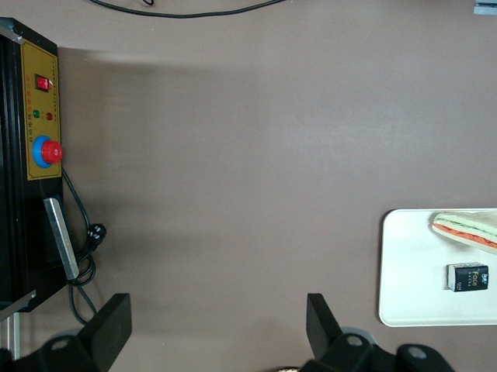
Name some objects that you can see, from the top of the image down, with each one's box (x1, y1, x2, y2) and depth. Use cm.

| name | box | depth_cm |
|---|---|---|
| black control box | [0, 18, 66, 312] | 45.3 |
| white tray | [379, 209, 497, 327] | 61.8 |
| sandwich | [432, 211, 497, 255] | 51.9 |

